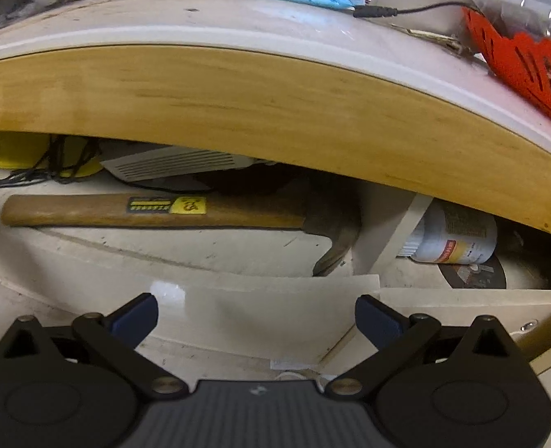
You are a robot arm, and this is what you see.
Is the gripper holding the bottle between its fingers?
No, it isn't
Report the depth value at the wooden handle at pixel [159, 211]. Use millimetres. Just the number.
220
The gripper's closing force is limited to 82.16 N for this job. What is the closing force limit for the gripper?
82.16 N
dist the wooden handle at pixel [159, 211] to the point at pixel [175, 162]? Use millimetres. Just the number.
42
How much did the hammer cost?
Can't tell from the photo
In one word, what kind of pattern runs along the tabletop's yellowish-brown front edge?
Woodgrain
